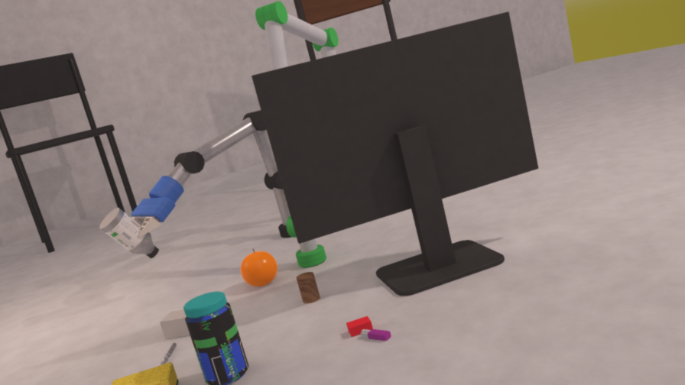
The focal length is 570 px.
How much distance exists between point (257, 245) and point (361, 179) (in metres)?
0.692

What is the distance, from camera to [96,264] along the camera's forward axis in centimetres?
197.3

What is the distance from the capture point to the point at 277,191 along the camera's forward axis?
1.647m

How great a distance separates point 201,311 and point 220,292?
51 mm

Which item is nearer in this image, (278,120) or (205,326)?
(205,326)

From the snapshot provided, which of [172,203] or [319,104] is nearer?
[319,104]

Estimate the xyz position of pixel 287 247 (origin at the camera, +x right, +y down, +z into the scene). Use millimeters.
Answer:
(-148, 150, 1557)

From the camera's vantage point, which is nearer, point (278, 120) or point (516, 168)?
point (278, 120)

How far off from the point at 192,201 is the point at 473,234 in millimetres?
1922

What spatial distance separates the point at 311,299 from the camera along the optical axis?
3.655 feet

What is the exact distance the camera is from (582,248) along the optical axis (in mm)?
1041

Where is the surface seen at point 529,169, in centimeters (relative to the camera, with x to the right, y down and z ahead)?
(37.2, -4.5, 114.3)

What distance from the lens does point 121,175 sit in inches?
102.24

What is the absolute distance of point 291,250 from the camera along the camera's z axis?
152.5cm

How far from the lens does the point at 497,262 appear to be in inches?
41.74

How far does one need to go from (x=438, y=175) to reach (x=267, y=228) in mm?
887

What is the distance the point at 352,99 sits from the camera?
1.038 m
